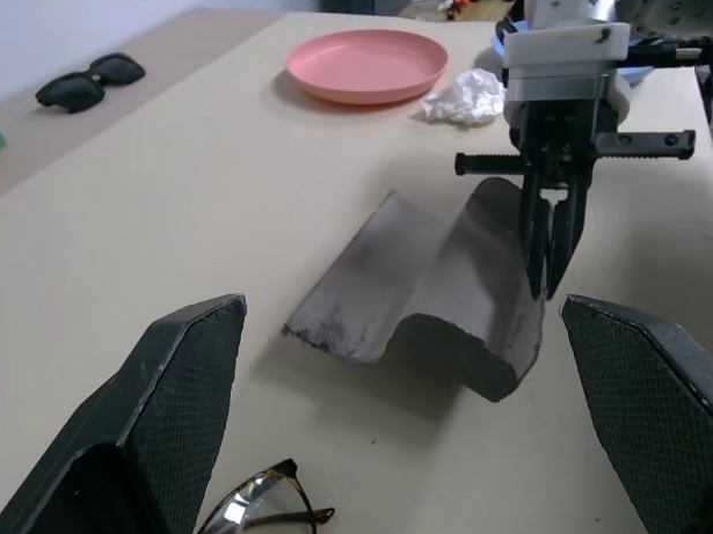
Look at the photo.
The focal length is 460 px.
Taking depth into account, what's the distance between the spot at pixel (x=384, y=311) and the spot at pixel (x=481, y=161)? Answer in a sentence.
It comes to 105 mm.

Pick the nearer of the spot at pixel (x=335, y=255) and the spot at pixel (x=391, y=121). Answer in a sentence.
It's the spot at pixel (x=335, y=255).

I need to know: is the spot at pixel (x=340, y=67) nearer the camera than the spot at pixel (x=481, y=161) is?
no

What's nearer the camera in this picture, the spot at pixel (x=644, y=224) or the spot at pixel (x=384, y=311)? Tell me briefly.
the spot at pixel (x=384, y=311)

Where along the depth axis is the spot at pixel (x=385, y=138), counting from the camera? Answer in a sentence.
It's roughly 441 mm from the lens.

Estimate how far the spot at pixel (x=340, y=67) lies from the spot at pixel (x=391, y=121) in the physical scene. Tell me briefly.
About 153 mm.

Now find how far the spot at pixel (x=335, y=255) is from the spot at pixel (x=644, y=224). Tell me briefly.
Somewhere around 223 mm.

